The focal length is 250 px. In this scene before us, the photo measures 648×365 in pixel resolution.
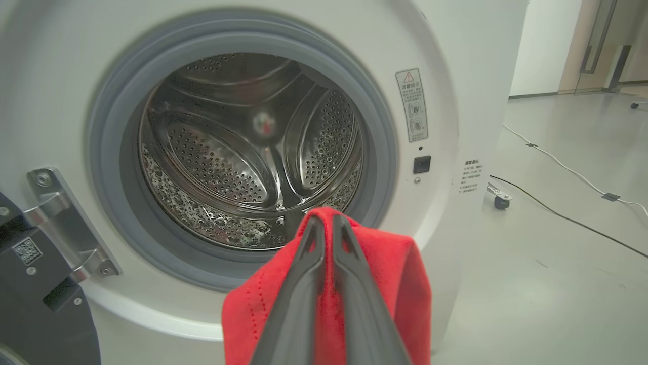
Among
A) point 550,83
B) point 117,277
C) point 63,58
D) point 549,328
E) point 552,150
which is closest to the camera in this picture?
point 63,58

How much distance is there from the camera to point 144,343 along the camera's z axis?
0.319 meters

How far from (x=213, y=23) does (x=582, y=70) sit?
3.437 m

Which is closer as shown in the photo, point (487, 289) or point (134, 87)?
point (134, 87)

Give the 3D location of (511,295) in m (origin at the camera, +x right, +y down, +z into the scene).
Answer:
(0.512, 0.275, 0.664)

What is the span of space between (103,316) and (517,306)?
0.866 m

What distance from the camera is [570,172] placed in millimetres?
1168

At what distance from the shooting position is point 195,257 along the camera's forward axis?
307 millimetres

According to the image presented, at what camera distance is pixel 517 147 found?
4.698 feet

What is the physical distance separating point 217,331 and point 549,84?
3.255 metres

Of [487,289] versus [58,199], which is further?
[487,289]

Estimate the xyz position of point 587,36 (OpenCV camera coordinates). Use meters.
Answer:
(2.365, -1.443, 2.049)

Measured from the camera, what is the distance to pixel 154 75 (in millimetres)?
204

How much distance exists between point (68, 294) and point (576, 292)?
1059 millimetres

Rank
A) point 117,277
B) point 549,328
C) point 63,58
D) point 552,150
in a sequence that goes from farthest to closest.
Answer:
point 552,150, point 549,328, point 117,277, point 63,58

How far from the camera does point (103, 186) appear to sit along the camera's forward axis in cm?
23.3

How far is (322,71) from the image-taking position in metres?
0.235

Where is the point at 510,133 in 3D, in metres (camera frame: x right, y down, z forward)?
(1.246, -0.419, 1.626)

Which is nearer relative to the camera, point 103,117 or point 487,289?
point 103,117

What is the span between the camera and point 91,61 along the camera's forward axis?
7.24 inches

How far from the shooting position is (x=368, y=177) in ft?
0.973

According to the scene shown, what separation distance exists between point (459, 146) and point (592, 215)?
1073 millimetres

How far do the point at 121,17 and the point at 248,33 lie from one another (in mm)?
93
